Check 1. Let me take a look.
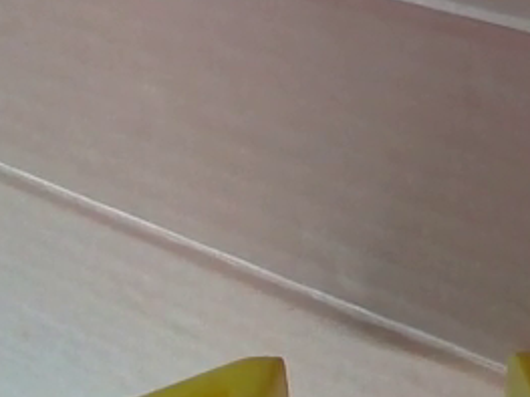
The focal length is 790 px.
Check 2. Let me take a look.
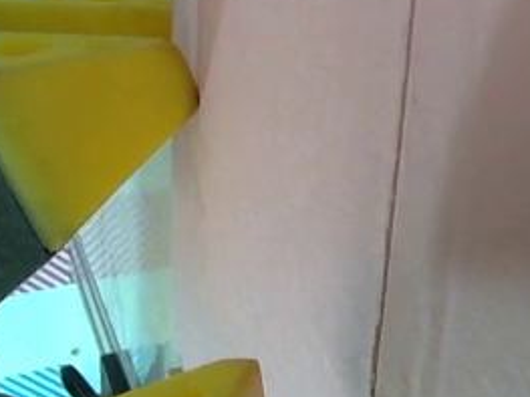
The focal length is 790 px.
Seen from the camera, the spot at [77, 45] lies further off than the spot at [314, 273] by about 3.5 centimetres.
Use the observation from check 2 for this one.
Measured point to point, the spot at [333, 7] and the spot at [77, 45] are 6.5 centimetres apart.
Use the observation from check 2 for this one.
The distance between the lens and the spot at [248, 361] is 9.3 centimetres.
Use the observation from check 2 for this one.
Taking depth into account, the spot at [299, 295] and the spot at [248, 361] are 2.7 centimetres apart.
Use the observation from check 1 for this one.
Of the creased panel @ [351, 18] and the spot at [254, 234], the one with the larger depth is the spot at [254, 234].
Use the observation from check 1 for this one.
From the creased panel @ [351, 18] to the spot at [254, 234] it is 3.5 centimetres.
